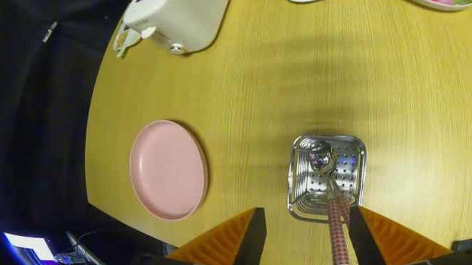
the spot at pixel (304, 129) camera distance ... 12.7 in
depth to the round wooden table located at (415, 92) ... 9.6 in
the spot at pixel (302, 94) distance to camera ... 13.0 in
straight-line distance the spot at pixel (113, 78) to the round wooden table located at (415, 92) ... 29.4 in
